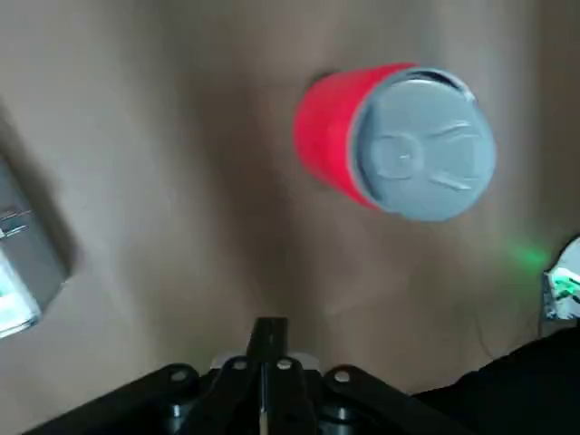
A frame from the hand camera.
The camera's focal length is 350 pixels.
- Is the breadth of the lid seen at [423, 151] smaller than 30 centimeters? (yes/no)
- yes
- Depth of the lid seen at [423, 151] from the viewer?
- 41.0 centimeters
